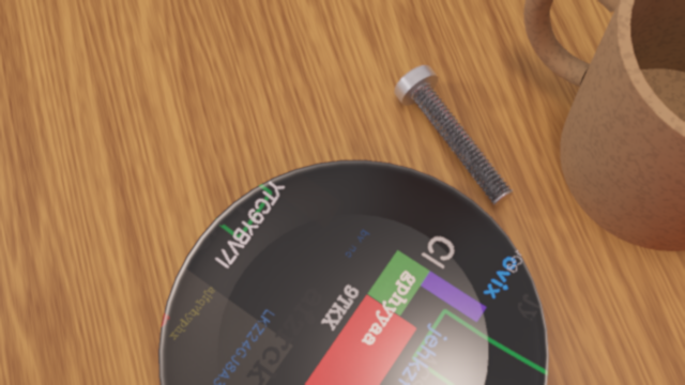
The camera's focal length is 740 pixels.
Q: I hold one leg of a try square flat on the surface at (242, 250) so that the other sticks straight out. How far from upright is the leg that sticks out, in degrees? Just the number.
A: 20
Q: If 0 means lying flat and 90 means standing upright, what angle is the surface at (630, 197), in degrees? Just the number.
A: 89
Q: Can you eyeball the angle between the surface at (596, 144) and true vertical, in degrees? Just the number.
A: 1
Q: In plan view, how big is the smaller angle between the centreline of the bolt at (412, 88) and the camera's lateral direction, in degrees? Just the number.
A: 57
